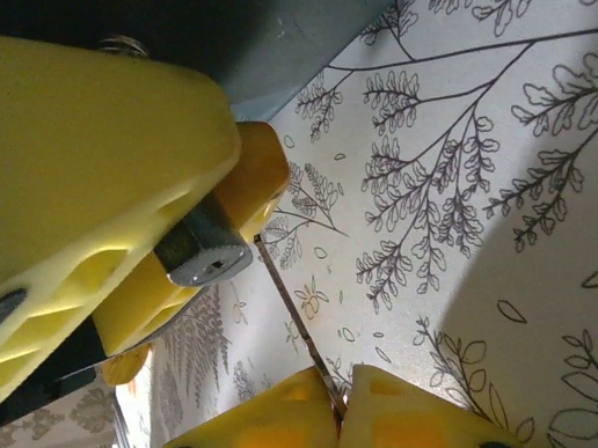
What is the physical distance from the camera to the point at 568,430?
0.063 m

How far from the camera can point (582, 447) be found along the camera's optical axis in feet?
0.201

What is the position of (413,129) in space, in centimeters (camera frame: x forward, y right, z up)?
(9.0, 2.3, 1.9)

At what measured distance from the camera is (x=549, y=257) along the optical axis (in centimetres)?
6.5

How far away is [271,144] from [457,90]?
41 mm

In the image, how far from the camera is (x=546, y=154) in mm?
64

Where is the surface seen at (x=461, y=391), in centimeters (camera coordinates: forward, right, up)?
(8.1, 3.0, -3.1)

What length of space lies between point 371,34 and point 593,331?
0.247 feet

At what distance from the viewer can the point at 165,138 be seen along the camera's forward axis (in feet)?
0.209

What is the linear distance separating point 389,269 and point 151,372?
336mm

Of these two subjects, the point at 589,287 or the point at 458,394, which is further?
the point at 458,394

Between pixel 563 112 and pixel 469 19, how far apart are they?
0.026 metres

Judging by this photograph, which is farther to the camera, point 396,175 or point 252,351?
point 252,351

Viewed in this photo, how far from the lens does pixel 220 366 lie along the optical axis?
0.695 ft

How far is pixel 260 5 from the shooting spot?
87 millimetres

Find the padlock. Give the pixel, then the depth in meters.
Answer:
[203,252], 0.076 meters

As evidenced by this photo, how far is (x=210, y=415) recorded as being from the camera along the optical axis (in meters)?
0.231

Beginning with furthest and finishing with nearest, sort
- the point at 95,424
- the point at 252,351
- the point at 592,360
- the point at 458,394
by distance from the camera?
the point at 95,424 > the point at 252,351 > the point at 458,394 > the point at 592,360

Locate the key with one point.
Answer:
(294, 315)
